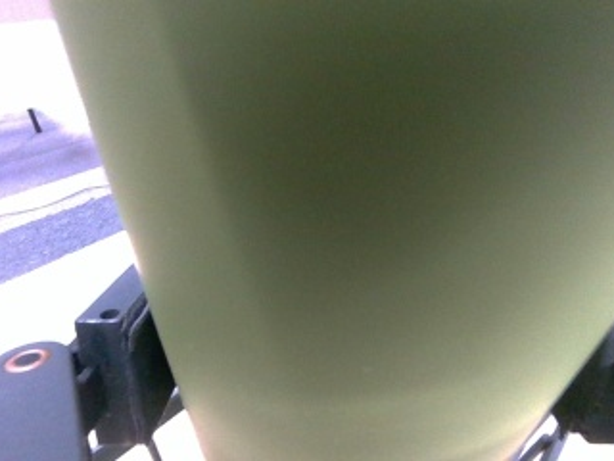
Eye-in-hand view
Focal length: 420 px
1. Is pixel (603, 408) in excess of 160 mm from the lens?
no
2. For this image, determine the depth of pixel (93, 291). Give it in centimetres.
29.4 cm.
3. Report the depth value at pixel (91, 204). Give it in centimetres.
Looks like 152.0 cm.
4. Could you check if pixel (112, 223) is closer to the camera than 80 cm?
no
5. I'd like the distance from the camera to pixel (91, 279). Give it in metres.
That's 0.303 m.
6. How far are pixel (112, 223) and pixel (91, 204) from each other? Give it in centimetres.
Straight line: 16.2 cm.
